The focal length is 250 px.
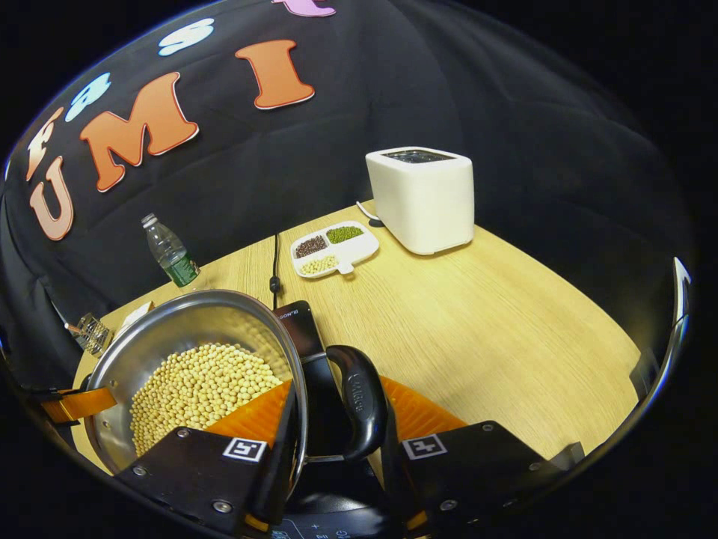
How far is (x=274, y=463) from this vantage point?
5.3 centimetres

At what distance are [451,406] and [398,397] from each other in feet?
0.352

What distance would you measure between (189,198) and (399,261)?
0.573 m

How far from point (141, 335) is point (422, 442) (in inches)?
10.85

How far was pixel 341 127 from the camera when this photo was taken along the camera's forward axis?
549 millimetres

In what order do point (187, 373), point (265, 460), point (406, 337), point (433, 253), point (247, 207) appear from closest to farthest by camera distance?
point (265, 460), point (187, 373), point (406, 337), point (433, 253), point (247, 207)

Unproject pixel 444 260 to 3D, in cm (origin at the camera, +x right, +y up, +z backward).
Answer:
(12.7, 1.8, -35.0)

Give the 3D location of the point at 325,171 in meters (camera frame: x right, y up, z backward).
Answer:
(-0.081, 0.301, -0.615)

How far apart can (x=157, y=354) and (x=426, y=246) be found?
1.260 feet

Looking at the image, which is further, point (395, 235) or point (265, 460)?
point (395, 235)

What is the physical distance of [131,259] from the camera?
54.4 cm

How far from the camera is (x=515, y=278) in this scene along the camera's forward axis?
28.5 cm

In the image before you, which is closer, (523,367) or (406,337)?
(523,367)

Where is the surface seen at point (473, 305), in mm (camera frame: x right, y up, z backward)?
(137, -43, -266)

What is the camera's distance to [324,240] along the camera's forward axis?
17.49 inches

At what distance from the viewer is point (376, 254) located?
15.75 inches

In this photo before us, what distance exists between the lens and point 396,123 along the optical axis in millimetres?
580

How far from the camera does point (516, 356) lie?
0.193m

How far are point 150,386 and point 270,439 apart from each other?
21.4 cm

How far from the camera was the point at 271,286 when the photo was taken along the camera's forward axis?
13.84 inches

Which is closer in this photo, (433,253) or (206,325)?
(206,325)

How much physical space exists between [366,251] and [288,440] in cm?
34.2

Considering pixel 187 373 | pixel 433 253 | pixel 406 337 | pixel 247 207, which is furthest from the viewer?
pixel 247 207
